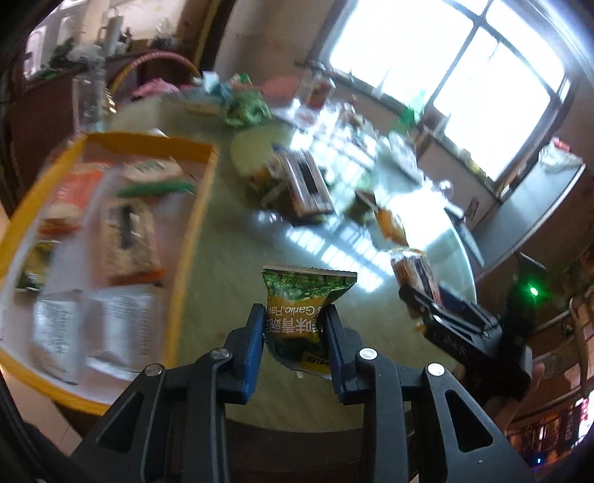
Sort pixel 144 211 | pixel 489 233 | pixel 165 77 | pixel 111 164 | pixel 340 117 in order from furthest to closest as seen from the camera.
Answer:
pixel 489 233 → pixel 165 77 → pixel 340 117 → pixel 111 164 → pixel 144 211

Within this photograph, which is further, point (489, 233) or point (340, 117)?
point (489, 233)

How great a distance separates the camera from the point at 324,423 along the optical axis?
0.601 feet

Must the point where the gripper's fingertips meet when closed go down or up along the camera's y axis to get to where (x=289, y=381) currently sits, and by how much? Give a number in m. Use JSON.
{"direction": "down", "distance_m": 0.094}

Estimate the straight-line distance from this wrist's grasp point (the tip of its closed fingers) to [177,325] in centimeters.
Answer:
8.5

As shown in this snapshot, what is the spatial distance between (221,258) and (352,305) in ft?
0.576

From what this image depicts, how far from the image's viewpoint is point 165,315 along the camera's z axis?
6.18 inches

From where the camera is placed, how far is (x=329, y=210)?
31.3cm

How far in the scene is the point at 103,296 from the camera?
12.7cm

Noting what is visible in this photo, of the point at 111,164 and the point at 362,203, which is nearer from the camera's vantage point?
the point at 111,164

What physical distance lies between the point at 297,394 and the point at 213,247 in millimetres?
189

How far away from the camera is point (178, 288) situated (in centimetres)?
15.2

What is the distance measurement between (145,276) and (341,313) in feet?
0.732

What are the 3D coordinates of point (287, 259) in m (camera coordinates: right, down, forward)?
(-0.009, 0.011, 0.294)

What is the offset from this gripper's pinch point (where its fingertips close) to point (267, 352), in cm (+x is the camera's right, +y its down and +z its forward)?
(-2.7, 6.7, 8.2)

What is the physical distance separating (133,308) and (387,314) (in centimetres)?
30.7

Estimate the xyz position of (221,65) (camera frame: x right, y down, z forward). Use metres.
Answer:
(-0.581, -1.487, 1.312)

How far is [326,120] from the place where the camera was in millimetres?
667

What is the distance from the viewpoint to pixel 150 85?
0.448 metres

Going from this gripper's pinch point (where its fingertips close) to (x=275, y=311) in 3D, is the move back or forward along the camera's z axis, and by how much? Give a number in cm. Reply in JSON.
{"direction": "back", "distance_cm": 2.1}

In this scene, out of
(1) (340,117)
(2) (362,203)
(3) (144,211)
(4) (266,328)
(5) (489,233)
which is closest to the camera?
(4) (266,328)

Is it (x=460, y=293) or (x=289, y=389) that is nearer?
(x=289, y=389)

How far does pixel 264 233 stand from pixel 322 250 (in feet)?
0.282

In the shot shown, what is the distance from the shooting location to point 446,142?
1225 millimetres

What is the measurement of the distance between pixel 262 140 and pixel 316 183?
0.195 m

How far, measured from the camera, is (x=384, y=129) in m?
1.377

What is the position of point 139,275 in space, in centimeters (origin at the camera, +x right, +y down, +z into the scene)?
(-12.9, 2.0, 15.9)
